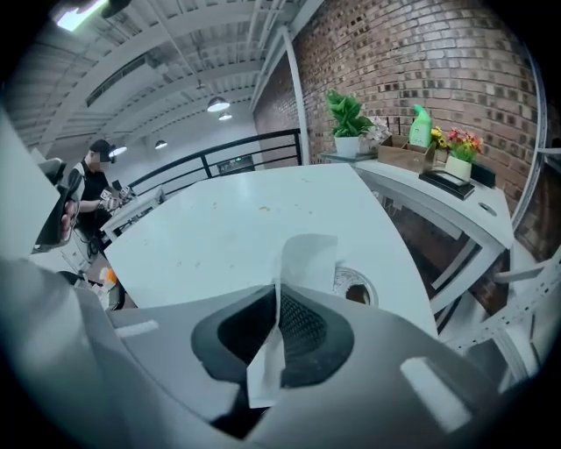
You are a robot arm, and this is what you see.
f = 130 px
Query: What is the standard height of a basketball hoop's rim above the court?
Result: The rim of a standard basketball hoop is 10 feet, or about 3.05 metres, above the court.
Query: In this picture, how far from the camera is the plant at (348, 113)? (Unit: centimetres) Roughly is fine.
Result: 38 cm
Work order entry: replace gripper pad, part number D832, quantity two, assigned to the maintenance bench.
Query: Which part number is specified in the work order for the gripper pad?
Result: D832
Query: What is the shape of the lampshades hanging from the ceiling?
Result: Dome-shaped
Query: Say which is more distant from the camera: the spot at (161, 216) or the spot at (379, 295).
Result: the spot at (161, 216)
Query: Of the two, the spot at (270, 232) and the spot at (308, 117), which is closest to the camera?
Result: the spot at (270, 232)
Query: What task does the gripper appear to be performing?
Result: Handling a thin white strip
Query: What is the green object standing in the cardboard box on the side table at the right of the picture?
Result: A plastic spray bottle
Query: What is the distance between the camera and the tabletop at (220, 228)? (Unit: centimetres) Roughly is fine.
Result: 23 cm
